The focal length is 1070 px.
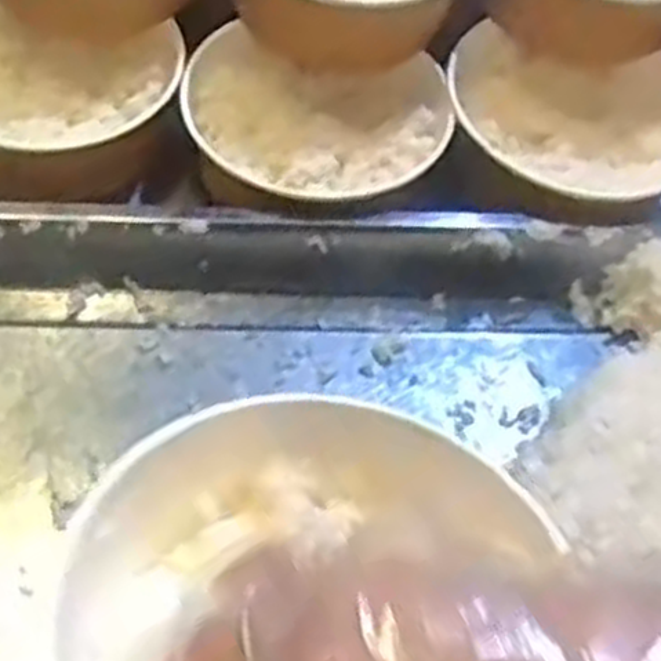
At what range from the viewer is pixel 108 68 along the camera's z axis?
0.646 meters

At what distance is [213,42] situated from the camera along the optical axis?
0.643m

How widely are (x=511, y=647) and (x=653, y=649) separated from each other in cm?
3.4

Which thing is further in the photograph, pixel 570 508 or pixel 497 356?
pixel 497 356

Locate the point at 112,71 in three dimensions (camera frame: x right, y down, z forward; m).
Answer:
(-0.135, -0.160, 0.645)

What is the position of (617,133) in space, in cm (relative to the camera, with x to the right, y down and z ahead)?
(18.1, -12.5, 67.7)

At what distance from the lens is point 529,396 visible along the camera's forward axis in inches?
23.54

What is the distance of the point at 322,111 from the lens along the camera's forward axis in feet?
2.122

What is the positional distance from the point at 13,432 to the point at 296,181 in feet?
0.694

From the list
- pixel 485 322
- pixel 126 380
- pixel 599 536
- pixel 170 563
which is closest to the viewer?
pixel 170 563

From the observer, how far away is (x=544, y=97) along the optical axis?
0.674 metres

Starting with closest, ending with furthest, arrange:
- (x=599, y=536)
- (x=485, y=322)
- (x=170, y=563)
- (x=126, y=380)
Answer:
(x=170, y=563) < (x=599, y=536) < (x=126, y=380) < (x=485, y=322)

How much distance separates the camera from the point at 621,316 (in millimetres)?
627

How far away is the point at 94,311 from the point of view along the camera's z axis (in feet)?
1.935

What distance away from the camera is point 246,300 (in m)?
0.607

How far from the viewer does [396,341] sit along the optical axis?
60.4cm

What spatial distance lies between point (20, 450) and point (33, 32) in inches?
10.56

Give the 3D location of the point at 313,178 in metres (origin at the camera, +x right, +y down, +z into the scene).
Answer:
(-0.010, -0.089, 0.619)

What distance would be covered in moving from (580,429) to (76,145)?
32.3 centimetres

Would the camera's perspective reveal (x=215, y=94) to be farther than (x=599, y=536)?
Yes

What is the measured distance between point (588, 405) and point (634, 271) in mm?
102

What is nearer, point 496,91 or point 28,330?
point 28,330

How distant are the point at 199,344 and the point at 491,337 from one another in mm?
168
